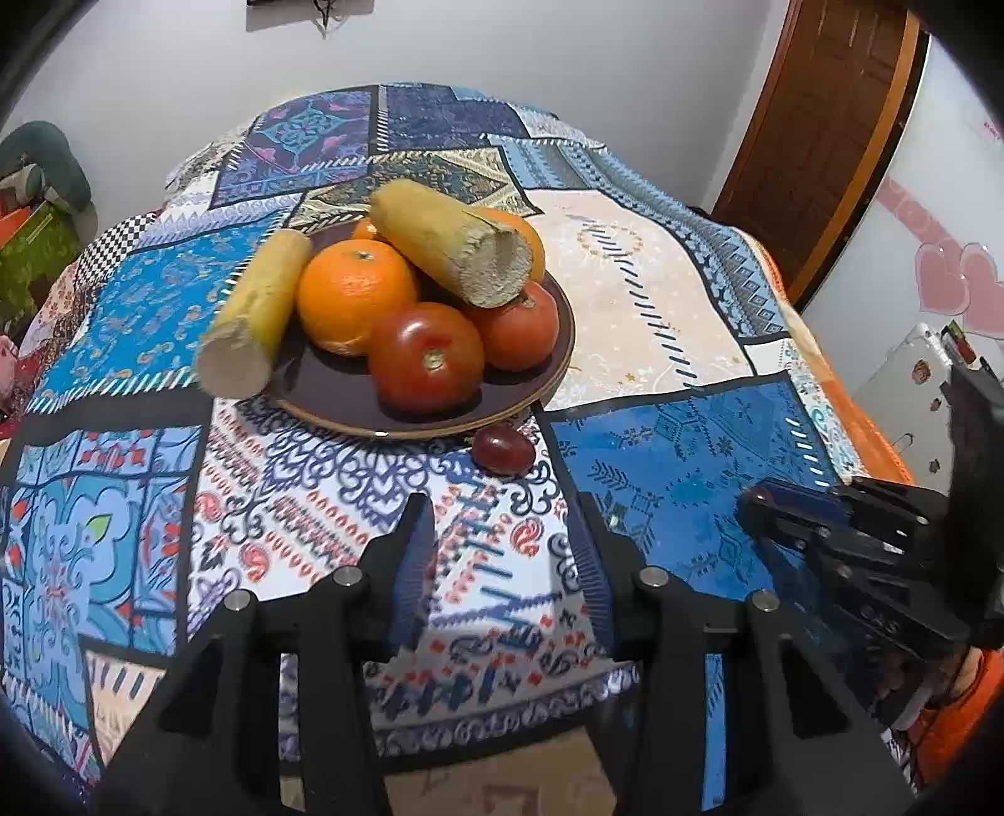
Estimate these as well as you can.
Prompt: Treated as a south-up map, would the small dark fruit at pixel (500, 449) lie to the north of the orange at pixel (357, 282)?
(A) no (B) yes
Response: (B) yes

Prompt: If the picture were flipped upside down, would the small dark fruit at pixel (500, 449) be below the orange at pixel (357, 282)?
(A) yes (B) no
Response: (B) no

